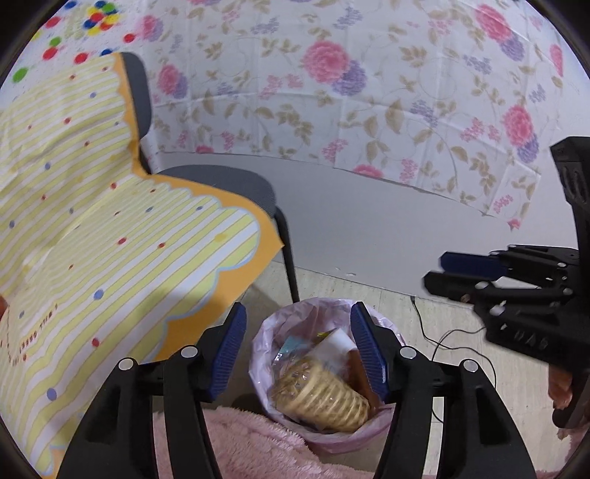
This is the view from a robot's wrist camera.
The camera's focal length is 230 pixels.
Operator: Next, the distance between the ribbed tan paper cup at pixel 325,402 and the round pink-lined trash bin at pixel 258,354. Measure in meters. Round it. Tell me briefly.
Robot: Roughly 0.13 m in a straight line.
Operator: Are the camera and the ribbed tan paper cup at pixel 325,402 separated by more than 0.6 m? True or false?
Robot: False.
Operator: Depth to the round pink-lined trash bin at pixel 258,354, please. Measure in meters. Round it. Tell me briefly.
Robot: 0.33 m from the camera.
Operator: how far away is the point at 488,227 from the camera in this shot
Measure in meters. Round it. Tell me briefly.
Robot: About 0.47 m from the camera.
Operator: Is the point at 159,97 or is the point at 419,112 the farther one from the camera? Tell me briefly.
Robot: I think the point at 159,97.
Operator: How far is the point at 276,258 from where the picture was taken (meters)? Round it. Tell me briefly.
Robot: 0.85 m, roughly.
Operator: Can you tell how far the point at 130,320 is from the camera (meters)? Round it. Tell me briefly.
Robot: That's 0.16 m.
